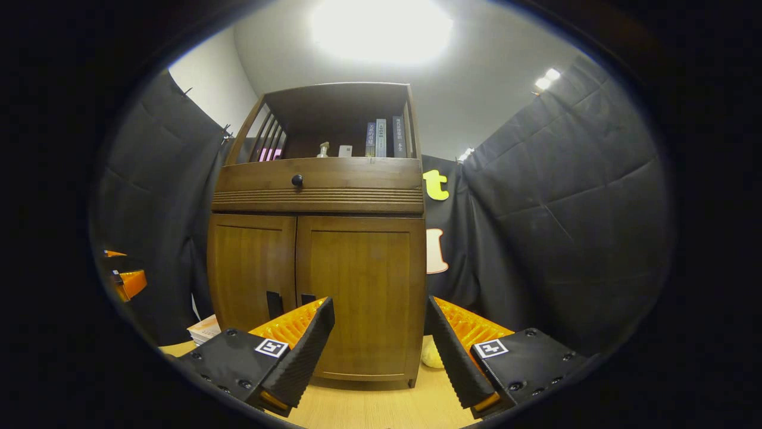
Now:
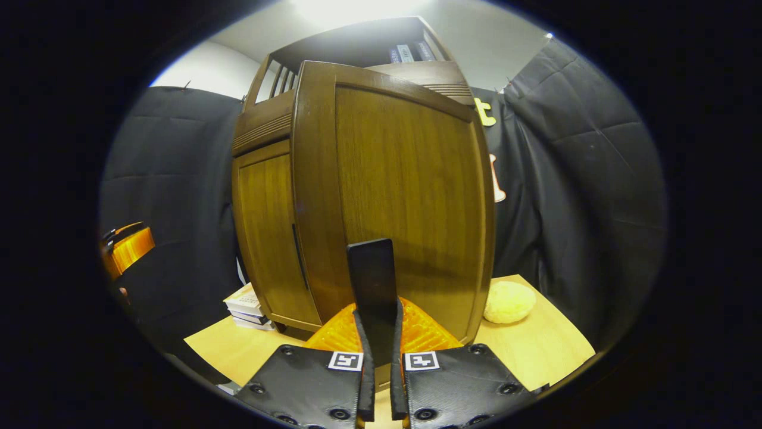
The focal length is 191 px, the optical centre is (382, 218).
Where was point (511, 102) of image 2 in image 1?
[467, 175]
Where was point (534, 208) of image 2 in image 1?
[474, 275]
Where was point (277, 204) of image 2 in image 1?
[250, 269]
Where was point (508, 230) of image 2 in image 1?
[448, 295]
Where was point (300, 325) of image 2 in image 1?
hidden
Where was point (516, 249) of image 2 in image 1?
hidden
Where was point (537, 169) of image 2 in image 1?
[481, 241]
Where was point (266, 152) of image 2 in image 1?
[244, 220]
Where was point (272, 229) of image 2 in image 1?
[242, 288]
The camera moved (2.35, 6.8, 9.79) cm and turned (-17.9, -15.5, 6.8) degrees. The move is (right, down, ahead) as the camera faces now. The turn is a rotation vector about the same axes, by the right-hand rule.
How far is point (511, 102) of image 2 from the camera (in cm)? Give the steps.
Match in image 1: (467, 175)
Lens distortion: too large to triangulate
Estimated depth ≈ 78.1 cm
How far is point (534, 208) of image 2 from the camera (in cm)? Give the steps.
Match in image 1: (474, 275)
Lens distortion: too large to triangulate
Estimated depth ≈ 77.8 cm
